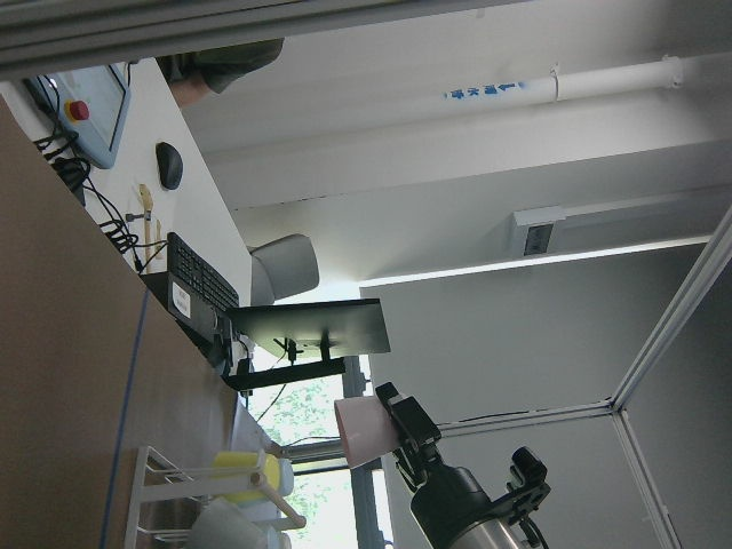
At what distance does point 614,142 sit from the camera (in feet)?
7.936

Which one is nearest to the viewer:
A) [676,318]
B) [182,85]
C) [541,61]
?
[676,318]

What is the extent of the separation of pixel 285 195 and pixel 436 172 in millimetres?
705

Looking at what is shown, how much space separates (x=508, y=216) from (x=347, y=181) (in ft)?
2.754

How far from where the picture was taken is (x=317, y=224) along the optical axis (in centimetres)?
259.8

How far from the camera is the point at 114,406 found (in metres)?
0.688

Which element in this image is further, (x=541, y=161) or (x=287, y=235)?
(x=287, y=235)

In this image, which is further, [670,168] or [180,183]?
[670,168]

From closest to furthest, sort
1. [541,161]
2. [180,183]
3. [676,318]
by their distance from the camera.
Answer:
[676,318], [180,183], [541,161]

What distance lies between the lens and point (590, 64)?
278.2cm

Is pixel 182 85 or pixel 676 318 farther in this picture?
pixel 182 85

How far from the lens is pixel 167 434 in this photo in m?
0.819

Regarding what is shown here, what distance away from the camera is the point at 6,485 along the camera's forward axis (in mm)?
486

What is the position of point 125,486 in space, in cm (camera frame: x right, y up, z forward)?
(-30.9, -26.8, 67.9)

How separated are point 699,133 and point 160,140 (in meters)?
2.329

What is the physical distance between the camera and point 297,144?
262.0cm

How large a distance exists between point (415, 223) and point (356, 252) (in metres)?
0.361

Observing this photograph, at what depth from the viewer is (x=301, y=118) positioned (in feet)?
8.297

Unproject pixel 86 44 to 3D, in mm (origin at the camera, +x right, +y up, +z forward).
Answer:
(-254, 212, 481)

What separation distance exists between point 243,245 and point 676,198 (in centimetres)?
214.3

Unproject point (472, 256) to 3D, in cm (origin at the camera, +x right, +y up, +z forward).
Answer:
(58.7, 11.5, 293.3)

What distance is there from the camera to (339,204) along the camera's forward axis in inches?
98.37

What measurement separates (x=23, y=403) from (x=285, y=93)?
8.159 ft
